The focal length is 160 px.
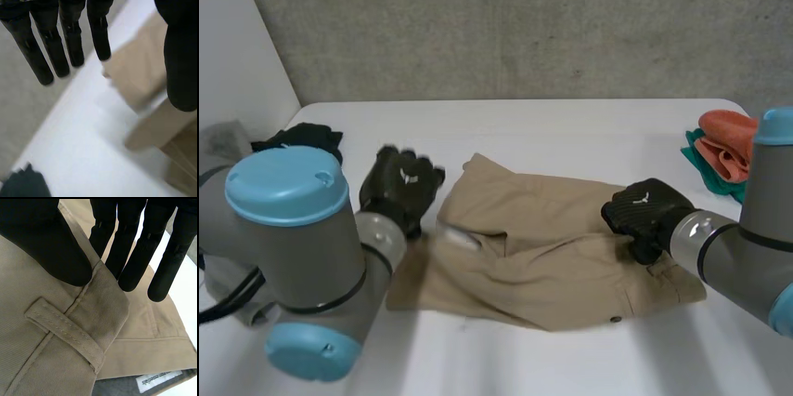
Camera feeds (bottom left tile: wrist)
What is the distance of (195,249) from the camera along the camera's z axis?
579 millimetres

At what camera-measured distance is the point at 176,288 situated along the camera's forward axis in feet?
1.290

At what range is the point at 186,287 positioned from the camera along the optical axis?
0.428 meters

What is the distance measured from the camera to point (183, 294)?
15.40 inches

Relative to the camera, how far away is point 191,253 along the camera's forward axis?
0.590 meters

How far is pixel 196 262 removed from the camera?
0.586m

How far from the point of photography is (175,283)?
407 mm

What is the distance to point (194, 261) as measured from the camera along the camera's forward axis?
0.589 m

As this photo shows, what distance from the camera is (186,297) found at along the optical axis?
390mm
